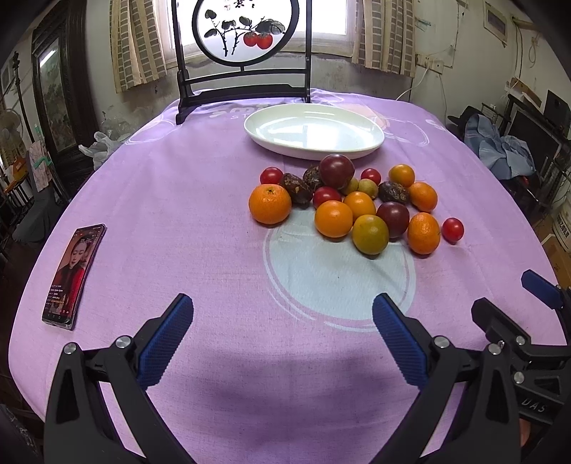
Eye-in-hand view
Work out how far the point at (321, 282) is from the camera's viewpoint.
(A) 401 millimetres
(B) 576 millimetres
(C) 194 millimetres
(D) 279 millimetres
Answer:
C
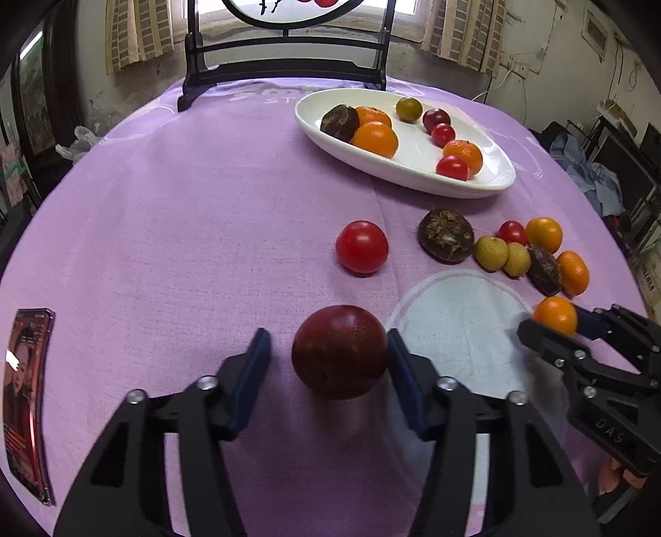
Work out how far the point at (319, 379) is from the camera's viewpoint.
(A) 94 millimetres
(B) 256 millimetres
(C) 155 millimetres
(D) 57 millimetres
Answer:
A
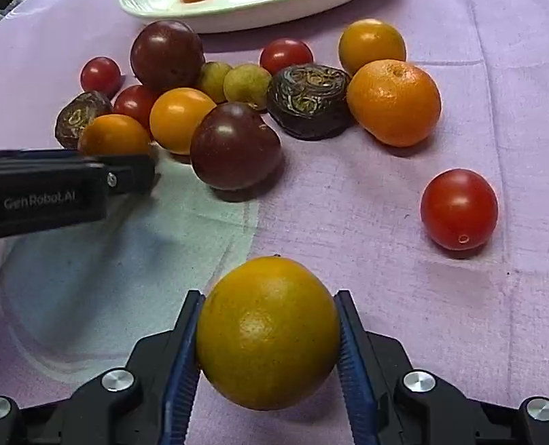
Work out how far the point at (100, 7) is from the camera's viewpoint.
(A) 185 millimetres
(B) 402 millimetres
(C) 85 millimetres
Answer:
B
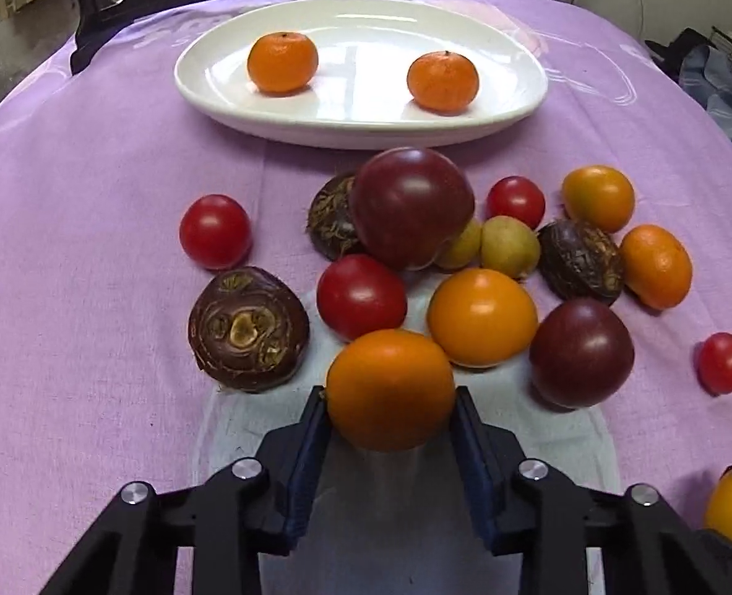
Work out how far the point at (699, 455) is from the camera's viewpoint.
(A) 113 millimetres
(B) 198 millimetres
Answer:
A
